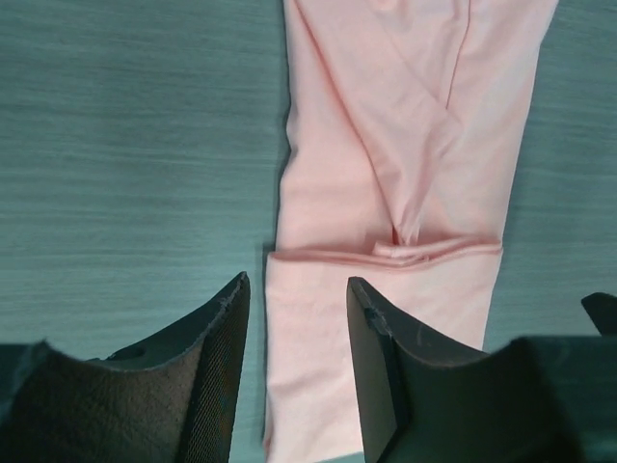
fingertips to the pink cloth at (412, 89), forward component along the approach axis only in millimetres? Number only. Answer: 181
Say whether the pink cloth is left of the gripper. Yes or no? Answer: No
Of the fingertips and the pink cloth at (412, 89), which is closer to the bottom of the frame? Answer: The fingertips
